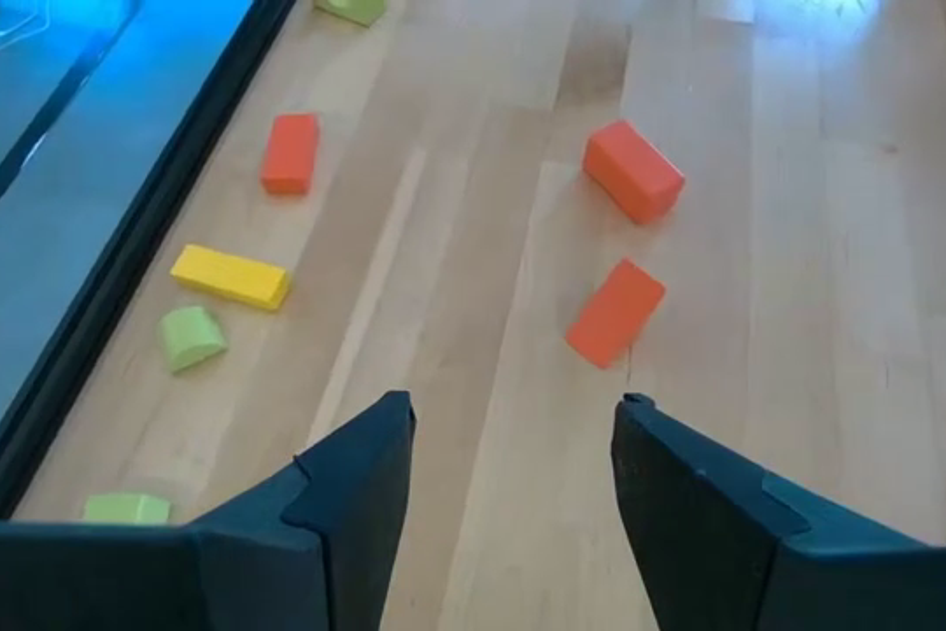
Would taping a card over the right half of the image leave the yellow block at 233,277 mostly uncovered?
Yes.
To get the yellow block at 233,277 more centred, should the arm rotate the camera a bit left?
Yes.
